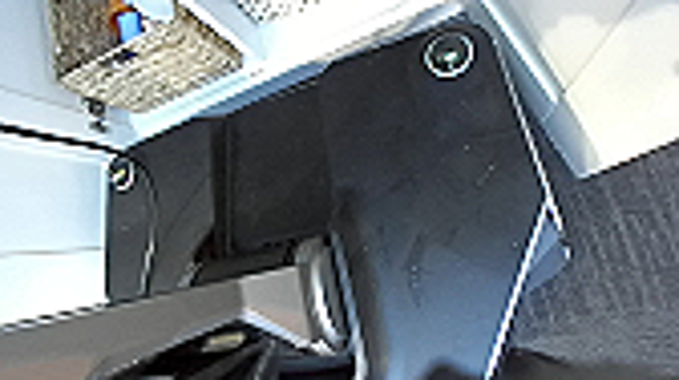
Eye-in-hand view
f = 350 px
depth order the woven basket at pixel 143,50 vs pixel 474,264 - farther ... the woven basket at pixel 143,50
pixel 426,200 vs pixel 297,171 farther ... pixel 297,171
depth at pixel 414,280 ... 0.395 metres
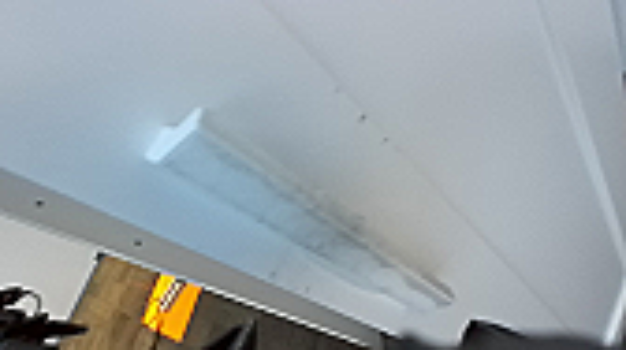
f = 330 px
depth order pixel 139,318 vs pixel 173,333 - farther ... pixel 139,318
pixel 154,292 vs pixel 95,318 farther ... pixel 95,318
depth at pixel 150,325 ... 2.181 metres
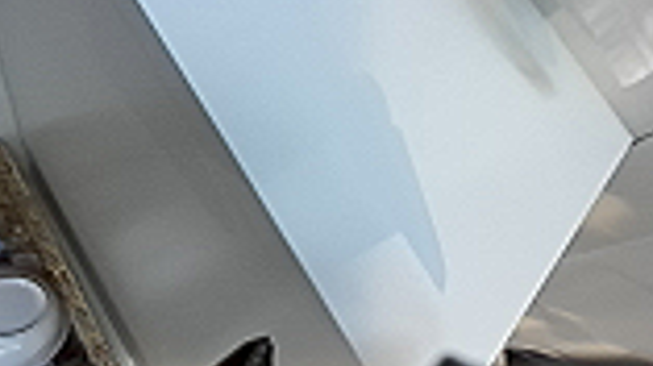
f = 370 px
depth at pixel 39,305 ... 0.560 metres
